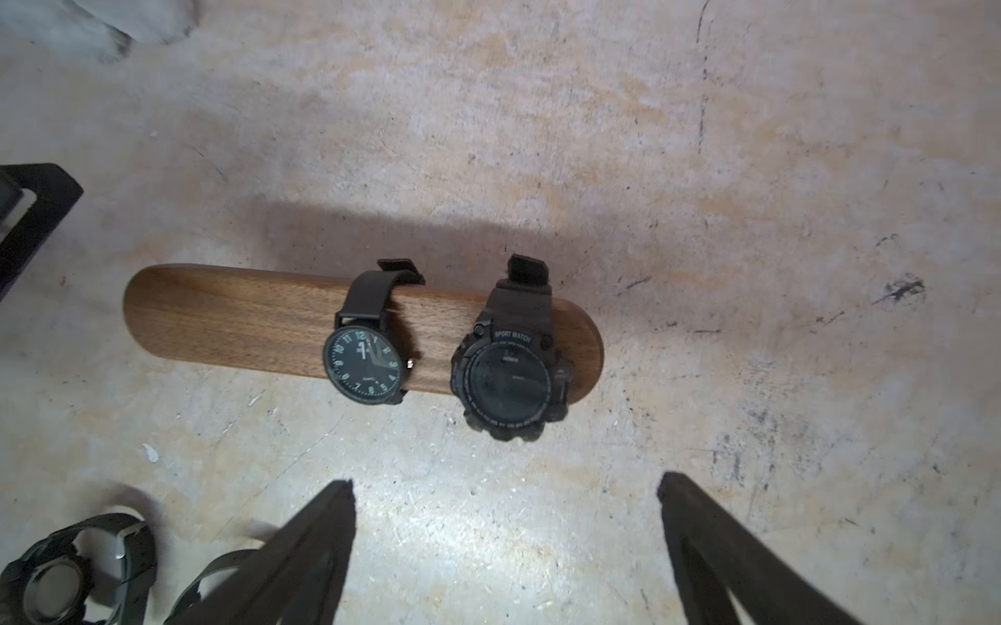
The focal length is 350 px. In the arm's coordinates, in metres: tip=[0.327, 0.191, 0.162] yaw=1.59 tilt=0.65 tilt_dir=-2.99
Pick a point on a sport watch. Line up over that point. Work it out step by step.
Sport watch: at (509, 379)
Going straight down, the gripper lands at: (527, 428)
Gap right in the image ≈ -0.003 m
Gap up in the image ≈ 0.031 m
Image right, in the arm's axes = (cos(yaw), sin(yaw)) = (cos(1.59), sin(1.59)) = (-0.019, 1.000)
Image up, in the arm's axes = (-sin(yaw), cos(yaw)) = (-1.000, -0.019)
Move = gap right × image right + gap up × image up = -0.003 × (-0.019, 1.000) + 0.031 × (-1.000, -0.019) = (-0.031, -0.004) m
Target = tip + move = (0.327, 0.191) + (-0.031, -0.004) = (0.296, 0.187) m
Distance to move = √((-0.031)² + (-0.004)²) = 0.031 m
Already lined up (within 0.02 m)? 0.031 ≥ 0.02, so no
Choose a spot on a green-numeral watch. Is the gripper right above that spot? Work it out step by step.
Green-numeral watch: at (366, 365)
Going straight down, the gripper lands at: (527, 428)
Gap right in the image ≈ -0.073 m
Gap up in the image ≈ 0.037 m
Image right, in the arm's axes = (cos(yaw), sin(yaw)) = (cos(1.59), sin(1.59)) = (-0.019, 1.000)
Image up, in the arm's axes = (-sin(yaw), cos(yaw)) = (-1.000, -0.019)
Move = gap right × image right + gap up × image up = -0.073 × (-0.019, 1.000) + 0.037 × (-1.000, -0.019) = (-0.036, -0.074) m
Target = tip + move = (0.327, 0.191) + (-0.036, -0.074) = (0.291, 0.117) m
Distance to move = √((-0.036)² + (-0.074)²) = 0.082 m
Lined up (within 0.02 m)? 0.082 ≥ 0.02, so no
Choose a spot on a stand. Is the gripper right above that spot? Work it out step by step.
Stand: at (233, 319)
Going straight down, the gripper lands at: (527, 428)
Gap right in the image ≈ -0.150 m
Gap up in the image ≈ 0.060 m
Image right, in the arm's axes = (cos(yaw), sin(yaw)) = (cos(1.59), sin(1.59)) = (-0.019, 1.000)
Image up, in the arm's axes = (-sin(yaw), cos(yaw)) = (-1.000, -0.019)
Move = gap right × image right + gap up × image up = -0.150 × (-0.019, 1.000) + 0.060 × (-1.000, -0.019) = (-0.057, -0.151) m
Target = tip + move = (0.327, 0.191) + (-0.057, -0.151) = (0.270, 0.040) m
Distance to move = √((-0.057)² + (-0.151)²) = 0.161 m
Lined up (within 0.02 m)? 0.161 ≥ 0.02, so no
